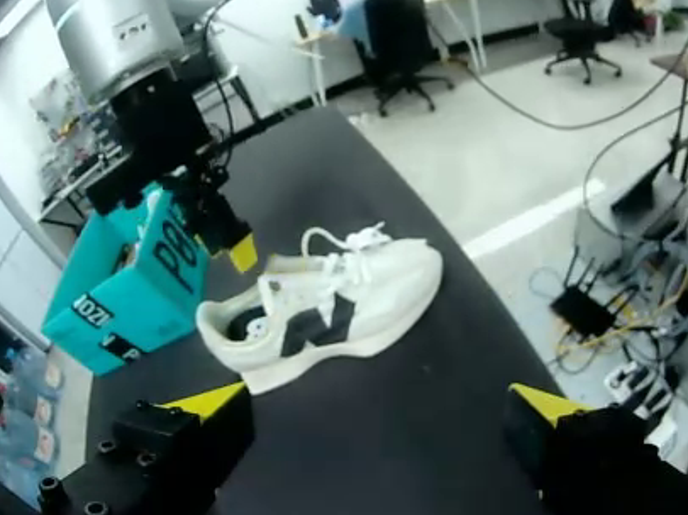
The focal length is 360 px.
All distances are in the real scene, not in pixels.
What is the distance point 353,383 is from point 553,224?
134.2 cm

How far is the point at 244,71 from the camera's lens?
9.252ft

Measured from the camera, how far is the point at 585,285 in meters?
0.962

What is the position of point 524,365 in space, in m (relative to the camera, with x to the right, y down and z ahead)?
(0.181, 0.111, 0.319)

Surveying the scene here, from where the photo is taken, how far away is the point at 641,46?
7.473 feet

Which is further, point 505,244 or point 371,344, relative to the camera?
point 505,244

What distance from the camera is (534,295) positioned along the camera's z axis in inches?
41.42

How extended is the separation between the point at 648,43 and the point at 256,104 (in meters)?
4.303

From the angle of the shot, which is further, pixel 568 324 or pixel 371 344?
pixel 568 324

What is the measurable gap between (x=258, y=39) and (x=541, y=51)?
8.791ft

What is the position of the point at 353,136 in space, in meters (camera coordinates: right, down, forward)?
(0.018, -0.279, 0.792)

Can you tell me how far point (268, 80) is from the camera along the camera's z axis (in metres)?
2.926

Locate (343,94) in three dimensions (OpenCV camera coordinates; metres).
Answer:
(-0.034, -1.590, 3.239)

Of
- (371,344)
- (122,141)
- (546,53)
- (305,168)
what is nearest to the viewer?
(122,141)

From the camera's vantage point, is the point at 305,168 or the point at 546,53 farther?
the point at 546,53

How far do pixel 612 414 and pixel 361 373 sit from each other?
13.23 inches

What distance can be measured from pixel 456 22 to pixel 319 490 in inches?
137.81

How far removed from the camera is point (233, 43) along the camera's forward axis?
2.621 meters

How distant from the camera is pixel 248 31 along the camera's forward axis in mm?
2590

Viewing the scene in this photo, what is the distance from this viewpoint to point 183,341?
1.733 feet

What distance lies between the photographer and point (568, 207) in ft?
4.513

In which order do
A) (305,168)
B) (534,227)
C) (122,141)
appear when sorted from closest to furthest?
(122,141) < (305,168) < (534,227)

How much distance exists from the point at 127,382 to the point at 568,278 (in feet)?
4.051
